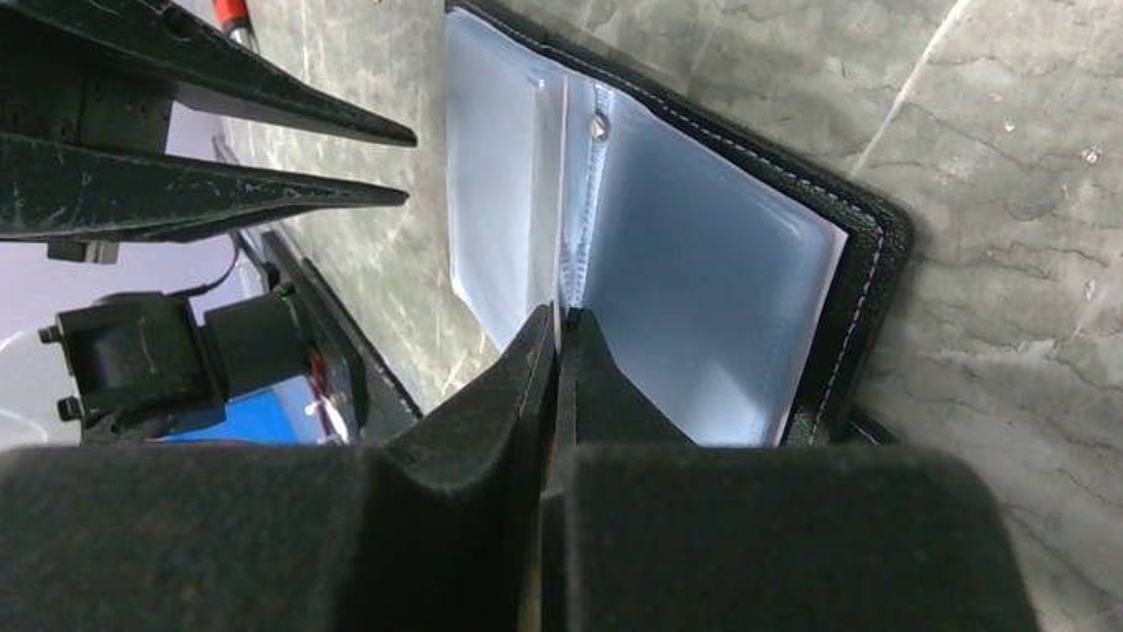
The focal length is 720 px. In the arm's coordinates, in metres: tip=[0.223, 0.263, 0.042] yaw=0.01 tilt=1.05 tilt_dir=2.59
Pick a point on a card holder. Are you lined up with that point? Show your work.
Card holder: pixel (634, 214)
Where the gripper would land, going straight down: (650, 293)
Error right in the picture ≈ -0.007 m
Error up in the picture ≈ 0.017 m
Picture right, in the arm's axes = (cos(yaw), sin(yaw)) = (cos(0.01), sin(0.01)) = (1.000, 0.010)
Picture up, in the arm's axes = (-sin(yaw), cos(yaw)) = (-0.010, 1.000)
Move = error right × picture right + error up × picture up = -0.007 × (1.000, 0.010) + 0.017 × (-0.010, 1.000) = (-0.007, 0.017) m
Target = tip + move = (0.223, 0.263) + (-0.007, 0.017) = (0.216, 0.280) m
Length of the move = √((-0.007)² + 0.017²) = 0.018 m
Lined up (within 0.02 m)? 0.018 < 0.02, so yes
